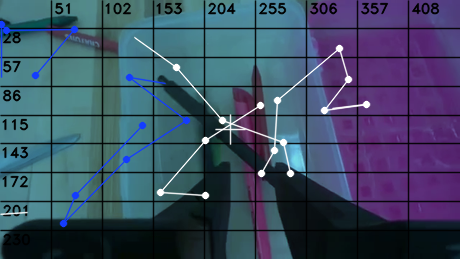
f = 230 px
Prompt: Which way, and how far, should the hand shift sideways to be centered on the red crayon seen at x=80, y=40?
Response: Left 140 mm

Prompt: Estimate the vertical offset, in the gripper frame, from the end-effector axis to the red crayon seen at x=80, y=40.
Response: Up 59 mm

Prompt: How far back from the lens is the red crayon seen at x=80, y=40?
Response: 198 mm

